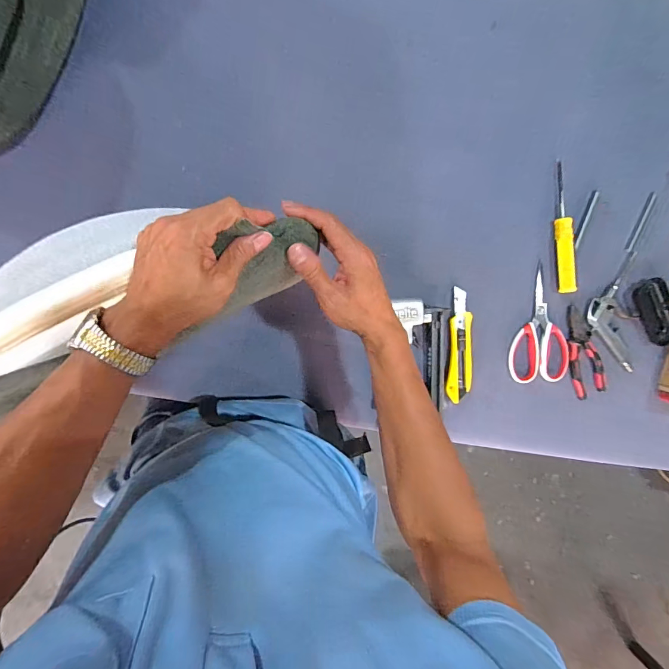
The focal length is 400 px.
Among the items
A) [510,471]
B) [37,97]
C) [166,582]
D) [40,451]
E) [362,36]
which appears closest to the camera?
[166,582]

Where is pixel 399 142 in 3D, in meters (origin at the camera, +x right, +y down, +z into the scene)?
(0.100, -0.289, 0.593)

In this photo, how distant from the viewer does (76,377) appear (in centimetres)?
29.2

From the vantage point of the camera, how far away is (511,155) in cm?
59.3

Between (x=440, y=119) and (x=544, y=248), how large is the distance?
0.254 metres

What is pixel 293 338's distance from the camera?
0.596 meters

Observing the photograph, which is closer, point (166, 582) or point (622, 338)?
point (166, 582)

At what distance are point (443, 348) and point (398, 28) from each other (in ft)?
1.567

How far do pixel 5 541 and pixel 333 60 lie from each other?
65.9 centimetres

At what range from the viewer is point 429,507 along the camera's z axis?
37.5 centimetres

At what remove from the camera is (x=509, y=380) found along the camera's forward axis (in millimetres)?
625

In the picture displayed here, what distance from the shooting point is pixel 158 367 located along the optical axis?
551 mm

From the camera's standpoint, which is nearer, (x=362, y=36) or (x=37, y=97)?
(x=37, y=97)

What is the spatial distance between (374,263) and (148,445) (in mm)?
365

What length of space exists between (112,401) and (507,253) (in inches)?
21.86

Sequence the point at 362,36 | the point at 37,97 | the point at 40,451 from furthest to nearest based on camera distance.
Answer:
1. the point at 362,36
2. the point at 37,97
3. the point at 40,451

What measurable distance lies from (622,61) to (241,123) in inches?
24.10

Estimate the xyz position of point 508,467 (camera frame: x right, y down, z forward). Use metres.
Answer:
(0.661, 0.501, 1.459)

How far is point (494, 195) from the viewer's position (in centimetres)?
60.0

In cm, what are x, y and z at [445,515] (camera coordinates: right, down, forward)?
(10.6, 17.0, 36.7)

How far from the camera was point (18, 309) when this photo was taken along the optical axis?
1.141 feet

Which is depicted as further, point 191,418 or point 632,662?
point 632,662

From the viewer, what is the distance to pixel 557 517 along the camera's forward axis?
1.581 metres
